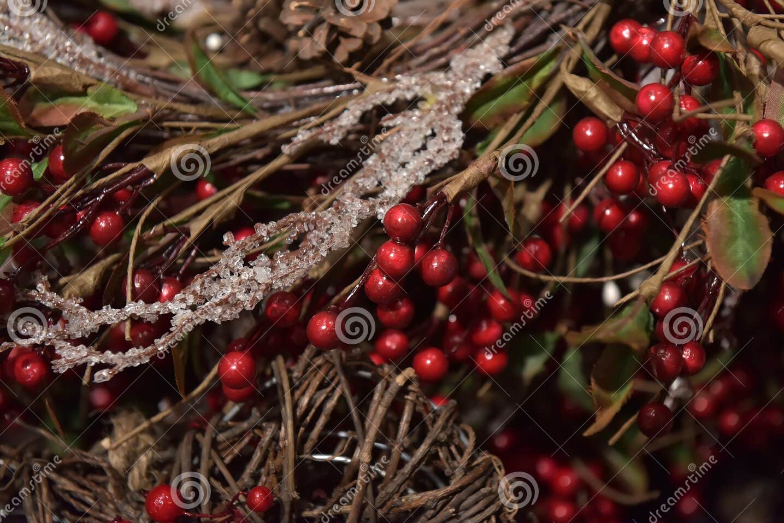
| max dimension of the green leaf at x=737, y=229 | 4 centimetres |
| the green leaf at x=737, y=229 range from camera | 28 centimetres |
